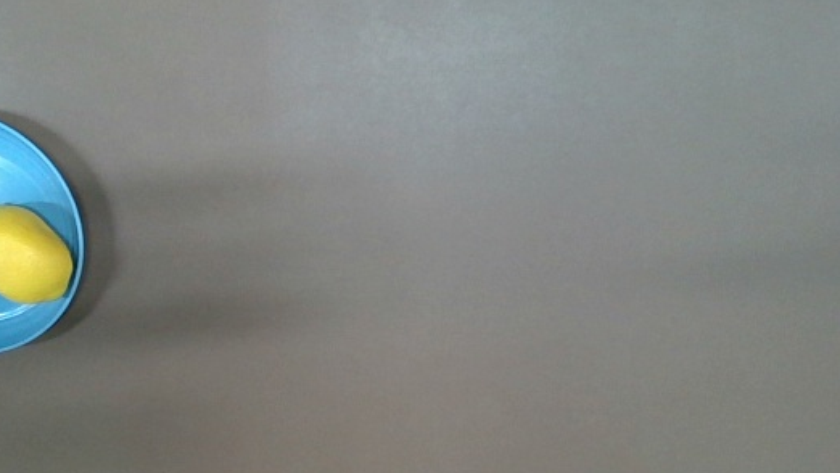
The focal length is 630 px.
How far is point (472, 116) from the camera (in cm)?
49.1
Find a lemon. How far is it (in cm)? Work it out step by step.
Location: (13, 248)
Edge pixels: (5, 297), (29, 212)
Size in pixels = √((29 − 5)² + (297 − 212)²) = 88 px
Actual size ≈ 6.6 cm
Distance = focal length × actual size ÷ size in pixels = 630 × 6.6 ÷ 88 = 47.2 cm
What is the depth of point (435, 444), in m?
0.56
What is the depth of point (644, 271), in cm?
52.2
